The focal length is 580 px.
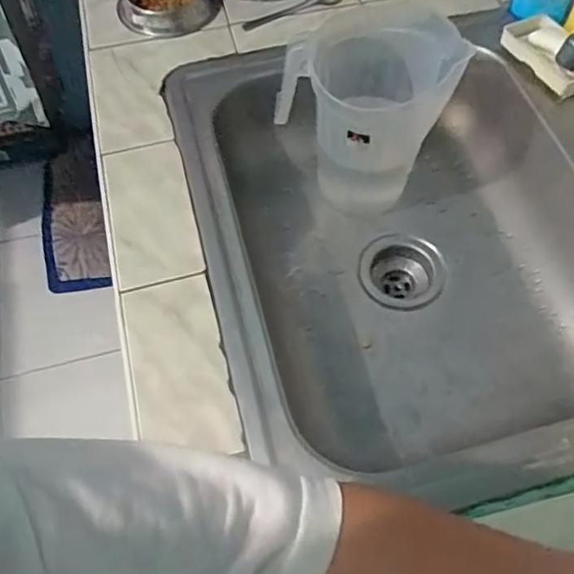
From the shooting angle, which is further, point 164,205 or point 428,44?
point 428,44

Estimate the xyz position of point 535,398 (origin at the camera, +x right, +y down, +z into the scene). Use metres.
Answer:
(0.287, 0.129, 0.664)

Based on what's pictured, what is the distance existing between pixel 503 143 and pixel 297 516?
68.2 cm

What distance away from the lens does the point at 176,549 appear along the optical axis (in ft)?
0.81

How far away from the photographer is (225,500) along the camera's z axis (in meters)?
0.27

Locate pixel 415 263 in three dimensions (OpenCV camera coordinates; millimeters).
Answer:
(173, -31, 777)

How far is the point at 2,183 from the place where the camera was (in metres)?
1.59

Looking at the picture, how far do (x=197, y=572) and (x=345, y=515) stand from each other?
0.225 feet

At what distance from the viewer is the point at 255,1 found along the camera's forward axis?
832 mm

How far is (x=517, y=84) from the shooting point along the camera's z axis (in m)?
0.78

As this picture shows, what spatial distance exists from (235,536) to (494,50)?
762mm

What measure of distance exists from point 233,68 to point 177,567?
67.6cm

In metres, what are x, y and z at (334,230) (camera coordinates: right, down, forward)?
(0.066, -0.078, 0.800)

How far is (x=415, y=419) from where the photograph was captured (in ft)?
2.24

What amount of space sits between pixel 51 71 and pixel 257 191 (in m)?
0.56

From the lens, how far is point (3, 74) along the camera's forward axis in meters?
1.05

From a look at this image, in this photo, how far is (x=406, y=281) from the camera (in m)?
0.83

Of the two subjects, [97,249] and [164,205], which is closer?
[164,205]

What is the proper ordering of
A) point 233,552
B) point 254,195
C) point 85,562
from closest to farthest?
point 85,562 → point 233,552 → point 254,195

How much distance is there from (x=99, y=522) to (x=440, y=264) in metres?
0.61

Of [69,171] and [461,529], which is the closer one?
[461,529]

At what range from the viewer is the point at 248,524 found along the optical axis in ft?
0.86

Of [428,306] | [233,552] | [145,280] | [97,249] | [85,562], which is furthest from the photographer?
[97,249]
